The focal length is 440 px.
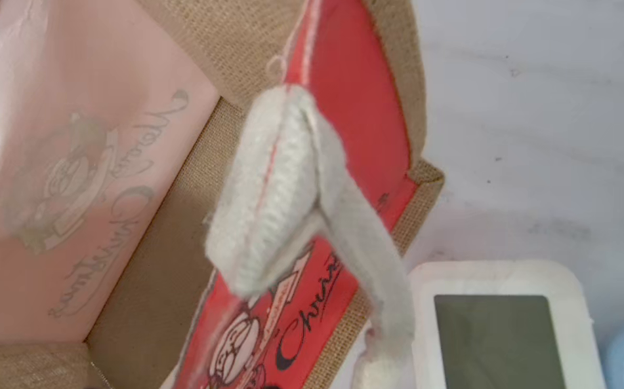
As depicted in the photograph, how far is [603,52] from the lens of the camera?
303mm

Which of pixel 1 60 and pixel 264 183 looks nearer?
pixel 264 183

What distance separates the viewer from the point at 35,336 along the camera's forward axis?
0.283 meters

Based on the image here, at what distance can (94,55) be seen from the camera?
23.0cm

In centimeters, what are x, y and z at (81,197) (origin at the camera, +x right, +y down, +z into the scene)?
(-15.2, 0.3, 26.5)

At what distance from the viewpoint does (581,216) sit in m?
0.288

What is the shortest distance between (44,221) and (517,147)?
288 mm

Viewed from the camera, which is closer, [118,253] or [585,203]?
[585,203]

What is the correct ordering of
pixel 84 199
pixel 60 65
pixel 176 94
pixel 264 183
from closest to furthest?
pixel 264 183, pixel 60 65, pixel 84 199, pixel 176 94

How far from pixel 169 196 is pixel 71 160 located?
0.099 meters

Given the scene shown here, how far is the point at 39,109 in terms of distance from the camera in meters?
0.211

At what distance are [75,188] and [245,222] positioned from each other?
0.225 metres

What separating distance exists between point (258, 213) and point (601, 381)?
8.17 inches

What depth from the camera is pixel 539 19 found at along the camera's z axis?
31.5 centimetres

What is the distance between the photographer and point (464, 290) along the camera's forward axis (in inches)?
9.79

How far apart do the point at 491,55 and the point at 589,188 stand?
89mm

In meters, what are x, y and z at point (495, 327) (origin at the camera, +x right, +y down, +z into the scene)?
(0.079, 0.057, 0.244)

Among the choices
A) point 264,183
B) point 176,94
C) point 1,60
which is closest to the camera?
point 264,183

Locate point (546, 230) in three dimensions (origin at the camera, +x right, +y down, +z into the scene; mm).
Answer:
(119, 17, 290)

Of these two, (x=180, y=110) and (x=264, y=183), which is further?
(x=180, y=110)

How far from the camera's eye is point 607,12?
0.307 metres

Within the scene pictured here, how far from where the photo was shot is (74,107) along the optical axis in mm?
232

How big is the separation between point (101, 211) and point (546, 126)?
0.278 m
